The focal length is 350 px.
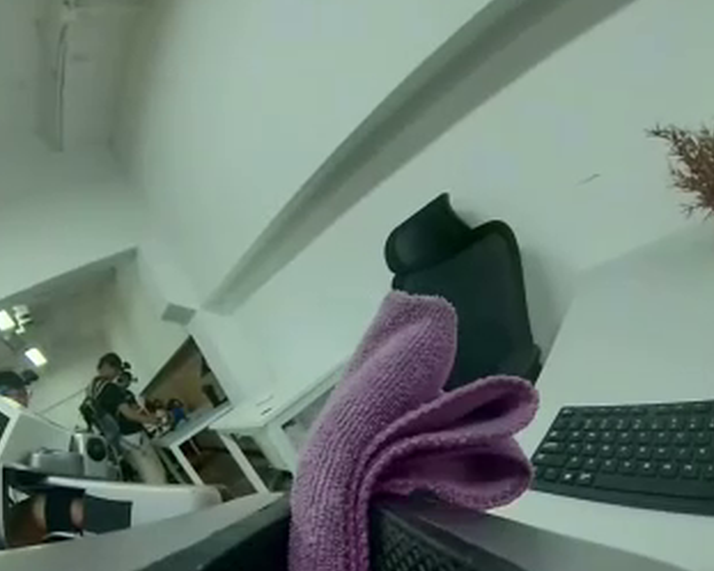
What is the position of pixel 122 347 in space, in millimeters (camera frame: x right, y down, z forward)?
(-3248, 795, 4167)

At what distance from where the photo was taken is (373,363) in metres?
0.103

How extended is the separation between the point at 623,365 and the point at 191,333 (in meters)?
2.839

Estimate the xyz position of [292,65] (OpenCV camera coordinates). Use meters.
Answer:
(-0.221, -0.807, 1.165)

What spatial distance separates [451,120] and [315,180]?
0.562m

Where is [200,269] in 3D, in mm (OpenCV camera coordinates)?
(-1037, -124, 2193)

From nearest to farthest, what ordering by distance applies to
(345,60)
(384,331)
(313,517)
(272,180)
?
(313,517), (384,331), (345,60), (272,180)

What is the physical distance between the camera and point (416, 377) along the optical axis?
0.100 meters

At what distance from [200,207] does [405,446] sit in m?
2.097

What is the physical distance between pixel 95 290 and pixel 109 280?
10.98 inches

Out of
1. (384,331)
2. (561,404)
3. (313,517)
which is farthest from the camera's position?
(561,404)

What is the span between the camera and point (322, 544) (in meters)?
0.078

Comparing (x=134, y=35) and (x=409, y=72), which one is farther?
(x=134, y=35)

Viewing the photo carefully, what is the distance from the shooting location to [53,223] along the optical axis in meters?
1.969

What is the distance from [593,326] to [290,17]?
1330mm

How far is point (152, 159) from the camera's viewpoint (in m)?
2.097

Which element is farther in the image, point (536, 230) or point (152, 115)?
point (152, 115)

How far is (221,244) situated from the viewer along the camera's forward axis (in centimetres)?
189.6

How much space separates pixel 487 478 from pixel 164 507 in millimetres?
158

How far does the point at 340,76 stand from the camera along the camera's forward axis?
1069 millimetres

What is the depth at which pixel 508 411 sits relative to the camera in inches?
4.15

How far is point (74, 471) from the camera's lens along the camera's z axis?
0.165 metres
